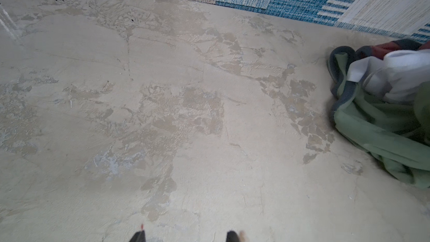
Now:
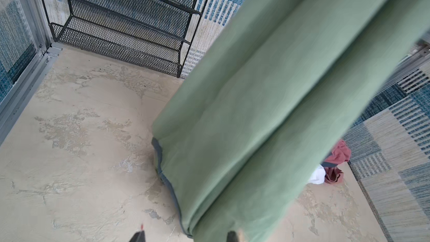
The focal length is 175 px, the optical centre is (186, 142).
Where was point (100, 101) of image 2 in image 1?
[57, 55]
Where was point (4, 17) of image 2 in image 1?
out of view
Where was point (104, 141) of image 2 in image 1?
[66, 124]
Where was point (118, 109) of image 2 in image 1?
[89, 65]
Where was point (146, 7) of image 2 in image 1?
out of view
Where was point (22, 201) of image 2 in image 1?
out of view
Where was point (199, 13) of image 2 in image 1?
out of view
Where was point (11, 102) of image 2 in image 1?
out of view
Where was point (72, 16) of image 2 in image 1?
out of view
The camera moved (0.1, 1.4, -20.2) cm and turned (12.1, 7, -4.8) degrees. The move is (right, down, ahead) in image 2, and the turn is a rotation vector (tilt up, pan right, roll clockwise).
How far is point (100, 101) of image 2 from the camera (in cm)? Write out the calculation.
Match in image 1: (57, 55)
Lens distortion: small, but non-square pixels can throw off triangulation
Depth ≈ 48.5 cm
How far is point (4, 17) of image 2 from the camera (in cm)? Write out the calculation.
Match in image 1: out of view, so can't triangulate
Depth ≈ 41.4 cm
